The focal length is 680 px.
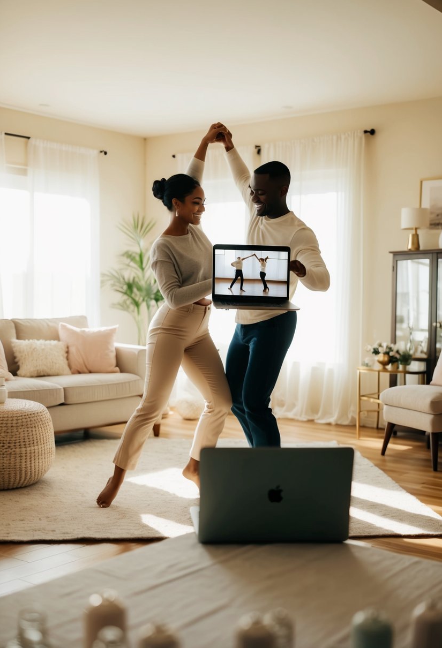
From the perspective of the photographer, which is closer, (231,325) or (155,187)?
(155,187)

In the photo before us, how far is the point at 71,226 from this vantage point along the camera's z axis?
20.8 ft

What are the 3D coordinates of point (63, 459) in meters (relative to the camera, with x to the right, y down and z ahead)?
(-1.03, 0.89, 4.45)

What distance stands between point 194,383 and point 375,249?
310 cm

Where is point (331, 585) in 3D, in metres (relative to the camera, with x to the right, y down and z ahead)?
(0.20, 0.47, 1.23)

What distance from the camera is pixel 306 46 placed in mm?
4215

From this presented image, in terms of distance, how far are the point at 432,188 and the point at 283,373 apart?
2048 mm

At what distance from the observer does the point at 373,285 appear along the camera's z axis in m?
5.78

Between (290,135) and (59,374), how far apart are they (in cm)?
298

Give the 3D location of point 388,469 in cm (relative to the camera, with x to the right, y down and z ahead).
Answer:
(107, 93, 432)

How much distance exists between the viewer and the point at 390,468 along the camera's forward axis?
4359 millimetres

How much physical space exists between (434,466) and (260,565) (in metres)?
3.30

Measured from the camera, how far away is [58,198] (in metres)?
6.22

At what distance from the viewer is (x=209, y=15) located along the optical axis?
3740 millimetres

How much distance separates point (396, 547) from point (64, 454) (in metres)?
2.47

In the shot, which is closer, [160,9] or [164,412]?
[160,9]

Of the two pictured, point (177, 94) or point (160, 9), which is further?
point (177, 94)

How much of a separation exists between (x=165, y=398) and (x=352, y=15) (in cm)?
233

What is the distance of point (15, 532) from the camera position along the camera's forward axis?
3039 millimetres

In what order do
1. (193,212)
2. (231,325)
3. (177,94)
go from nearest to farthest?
(193,212) → (177,94) → (231,325)

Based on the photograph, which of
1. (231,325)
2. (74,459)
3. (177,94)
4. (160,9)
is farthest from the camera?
(231,325)

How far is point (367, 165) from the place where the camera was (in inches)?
226

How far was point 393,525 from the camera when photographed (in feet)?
10.5
